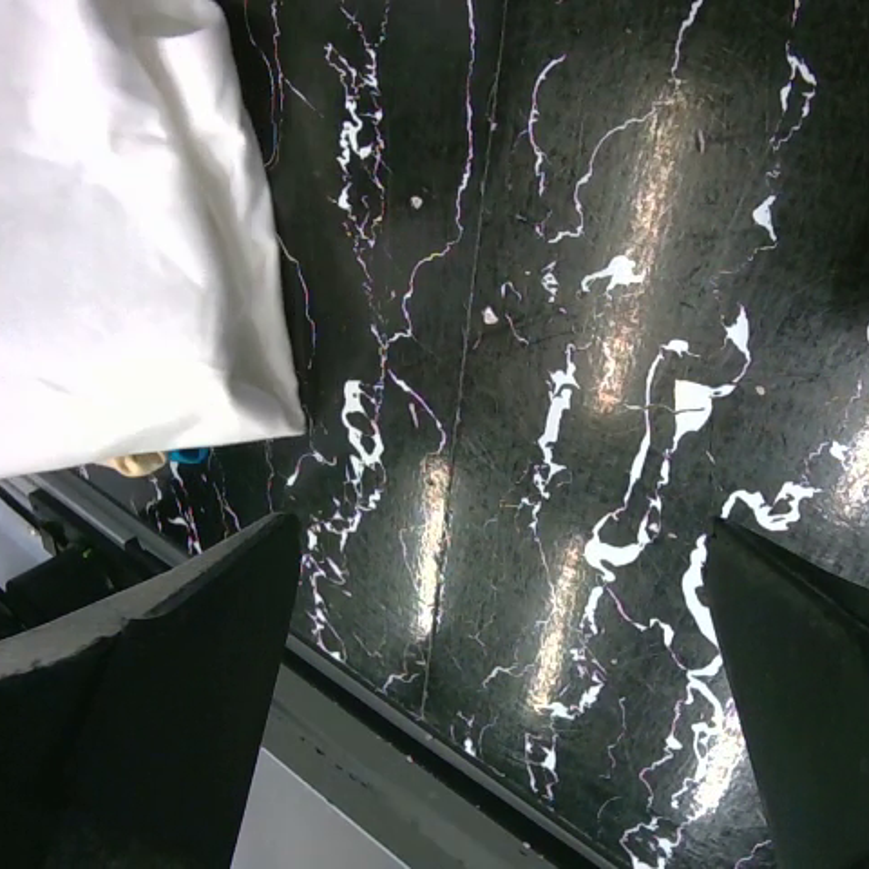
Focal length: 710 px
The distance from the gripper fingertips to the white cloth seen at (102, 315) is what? 22.1 cm, roughly.
